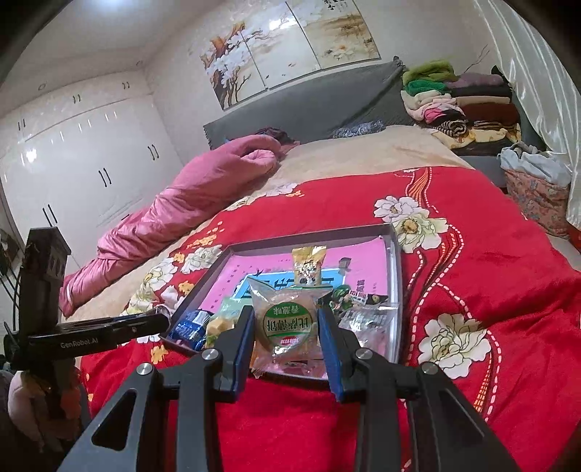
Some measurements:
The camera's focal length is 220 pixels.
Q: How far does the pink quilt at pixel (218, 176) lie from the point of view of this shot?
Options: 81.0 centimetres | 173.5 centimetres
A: 81.0 centimetres
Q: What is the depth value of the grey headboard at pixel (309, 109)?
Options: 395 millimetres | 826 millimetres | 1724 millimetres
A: 1724 millimetres
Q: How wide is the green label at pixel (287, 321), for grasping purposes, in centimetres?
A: 2.3 centimetres
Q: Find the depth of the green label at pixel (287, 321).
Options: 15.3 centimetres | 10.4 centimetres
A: 10.4 centimetres
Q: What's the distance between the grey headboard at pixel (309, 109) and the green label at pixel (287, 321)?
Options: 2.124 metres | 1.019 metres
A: 2.124 metres
